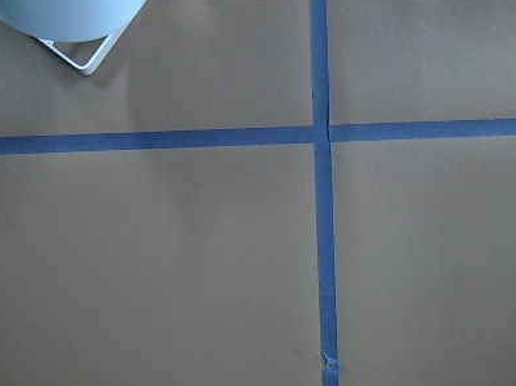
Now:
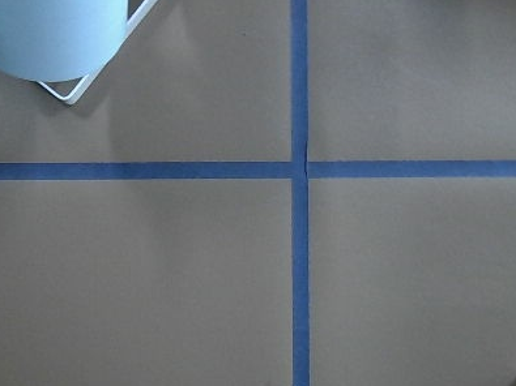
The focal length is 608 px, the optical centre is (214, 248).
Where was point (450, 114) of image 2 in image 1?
[473, 72]
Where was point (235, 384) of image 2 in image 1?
[263, 352]
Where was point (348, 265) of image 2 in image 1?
[373, 229]
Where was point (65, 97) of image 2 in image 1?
[83, 66]
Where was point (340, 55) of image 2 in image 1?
[359, 15]
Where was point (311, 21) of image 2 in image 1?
out of view
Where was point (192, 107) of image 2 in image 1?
[211, 73]
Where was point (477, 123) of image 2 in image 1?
[501, 80]
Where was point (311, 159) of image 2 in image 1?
[333, 123]
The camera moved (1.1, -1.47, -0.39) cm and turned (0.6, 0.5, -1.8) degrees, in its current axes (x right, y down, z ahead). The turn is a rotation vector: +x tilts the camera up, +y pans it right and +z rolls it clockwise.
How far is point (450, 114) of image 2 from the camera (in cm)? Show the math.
Match in image 1: (473, 72)
Lens distortion: small
Corrected for the turn = (473, 72) rotated by (-0.6, -0.5, 1.8) degrees = (471, 88)
Shift in y = 88 - 114 = -26 px
Pixels from centre = 88 - 248 = -160 px
Depth = (focal length · move down - pixels from centre · move ahead) / shift = (608 · (-1.47) - (-160) · (-0.39)) / (-26) = (-893.76 - 62.4) / (-26) = -956.16 / (-26) = 36.8 cm
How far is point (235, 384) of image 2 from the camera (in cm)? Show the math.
Match in image 1: (263, 352)
Lens distortion: small
Corrected for the turn = (263, 352) rotated by (-0.6, -0.5, 1.8) degrees = (254, 360)
Shift in y = 360 - 384 = -24 px
Pixels from centre = 360 - 248 = 112 px
Depth = (focal length · move down - pixels from centre · move ahead) / shift = (608 · (-1.47) - 112 · (-0.39)) / (-24) = (-893.76 - (-43.68)) / (-24) = -850.08 / (-24) = 35.4 cm
